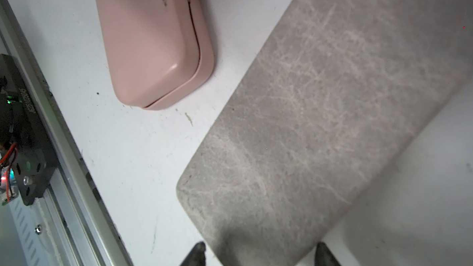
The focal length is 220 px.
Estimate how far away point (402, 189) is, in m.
0.100
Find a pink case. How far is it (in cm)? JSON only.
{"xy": [159, 52], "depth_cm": 13.1}
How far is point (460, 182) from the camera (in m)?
0.092
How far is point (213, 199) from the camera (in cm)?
10.4
